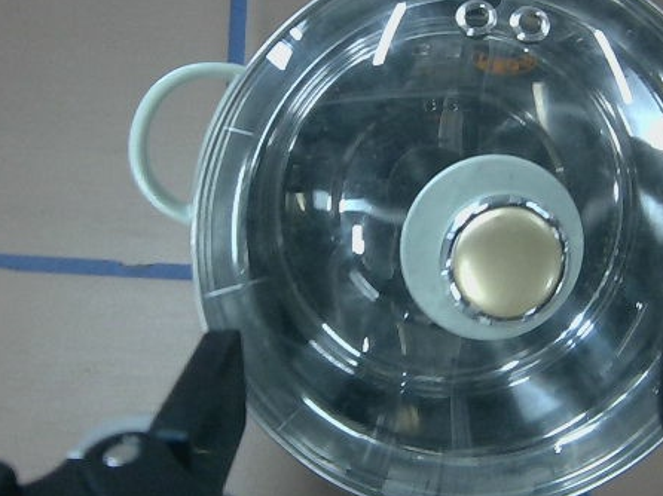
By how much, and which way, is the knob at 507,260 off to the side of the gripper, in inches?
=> Right by 0.9 inches
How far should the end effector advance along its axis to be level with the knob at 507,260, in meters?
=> 0.079 meters
